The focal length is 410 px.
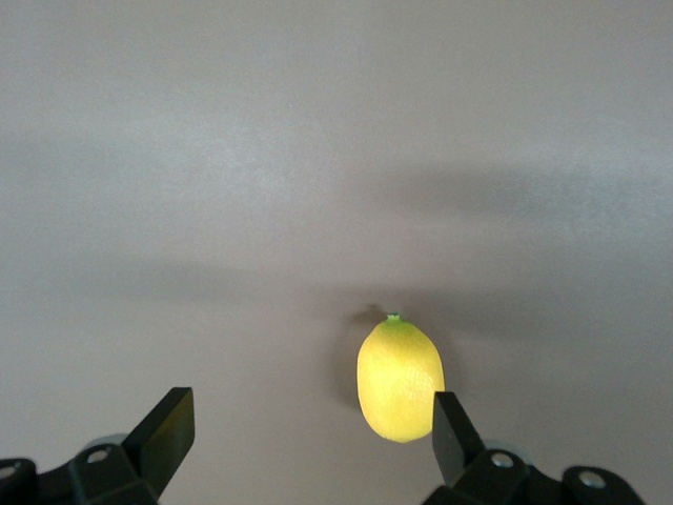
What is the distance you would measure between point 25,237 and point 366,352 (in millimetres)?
287

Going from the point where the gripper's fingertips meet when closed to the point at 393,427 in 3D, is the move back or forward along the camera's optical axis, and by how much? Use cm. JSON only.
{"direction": "forward", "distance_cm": 11.2}

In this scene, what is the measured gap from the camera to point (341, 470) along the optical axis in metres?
0.35

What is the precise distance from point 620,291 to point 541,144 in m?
0.13

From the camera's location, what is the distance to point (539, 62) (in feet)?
0.92

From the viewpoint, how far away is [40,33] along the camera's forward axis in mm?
295

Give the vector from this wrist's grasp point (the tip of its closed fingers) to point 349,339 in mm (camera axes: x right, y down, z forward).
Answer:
(18, 3, 162)

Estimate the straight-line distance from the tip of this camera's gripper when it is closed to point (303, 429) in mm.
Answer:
199

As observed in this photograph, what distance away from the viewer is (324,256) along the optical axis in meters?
0.32

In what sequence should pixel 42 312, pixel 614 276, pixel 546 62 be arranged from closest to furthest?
pixel 546 62, pixel 614 276, pixel 42 312

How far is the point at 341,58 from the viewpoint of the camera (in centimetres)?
28.7

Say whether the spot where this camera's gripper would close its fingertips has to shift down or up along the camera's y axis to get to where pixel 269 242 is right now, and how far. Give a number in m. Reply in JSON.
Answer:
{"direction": "up", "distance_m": 0.073}

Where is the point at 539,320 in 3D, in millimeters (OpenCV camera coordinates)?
(155, 49, 315)

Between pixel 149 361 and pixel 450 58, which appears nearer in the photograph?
pixel 450 58

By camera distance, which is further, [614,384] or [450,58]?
[614,384]

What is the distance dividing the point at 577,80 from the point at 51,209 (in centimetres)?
40.5

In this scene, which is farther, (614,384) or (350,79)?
(614,384)

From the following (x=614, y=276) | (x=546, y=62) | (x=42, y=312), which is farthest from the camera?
(x=42, y=312)

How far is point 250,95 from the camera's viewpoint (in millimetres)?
295

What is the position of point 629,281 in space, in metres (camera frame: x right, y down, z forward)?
(0.219, 0.018, 0.305)

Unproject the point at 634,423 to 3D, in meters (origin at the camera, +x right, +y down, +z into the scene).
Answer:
(0.238, 0.134, 0.326)

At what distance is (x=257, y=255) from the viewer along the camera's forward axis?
0.32 meters

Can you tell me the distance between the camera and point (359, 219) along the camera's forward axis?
1.010 ft

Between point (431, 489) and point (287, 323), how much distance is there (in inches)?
7.54

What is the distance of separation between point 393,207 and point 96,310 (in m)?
0.26

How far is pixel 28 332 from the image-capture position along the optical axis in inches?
13.42

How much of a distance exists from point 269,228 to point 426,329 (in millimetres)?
146
